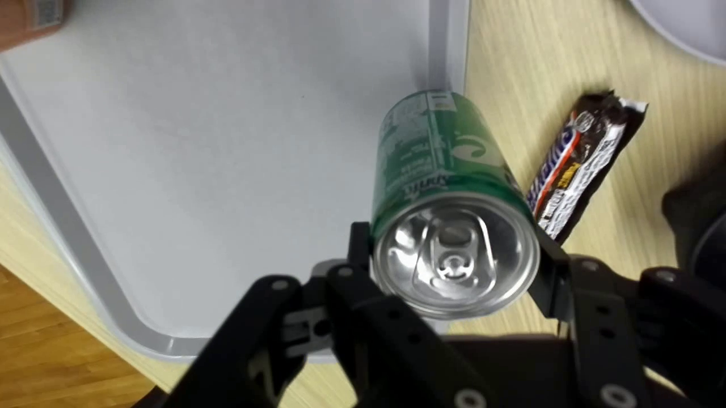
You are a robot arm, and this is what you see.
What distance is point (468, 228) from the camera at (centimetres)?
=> 13.7cm
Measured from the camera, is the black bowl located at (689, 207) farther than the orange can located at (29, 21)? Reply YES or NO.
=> YES
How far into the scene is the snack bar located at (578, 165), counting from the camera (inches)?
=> 10.0in
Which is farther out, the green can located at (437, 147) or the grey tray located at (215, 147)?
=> the grey tray
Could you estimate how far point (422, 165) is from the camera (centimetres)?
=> 14.9cm
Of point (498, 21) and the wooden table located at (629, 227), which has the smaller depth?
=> point (498, 21)
